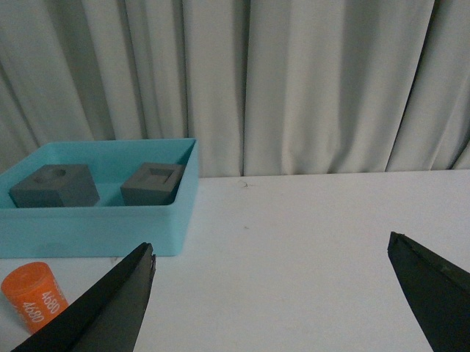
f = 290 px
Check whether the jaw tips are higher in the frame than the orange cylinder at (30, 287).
yes
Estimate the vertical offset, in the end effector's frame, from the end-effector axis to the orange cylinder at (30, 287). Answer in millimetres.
194 millimetres down
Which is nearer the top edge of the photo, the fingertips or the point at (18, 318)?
the fingertips
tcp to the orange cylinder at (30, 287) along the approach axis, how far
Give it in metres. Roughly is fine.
about 0.14 metres
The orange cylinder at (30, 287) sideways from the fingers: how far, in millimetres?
234 millimetres left
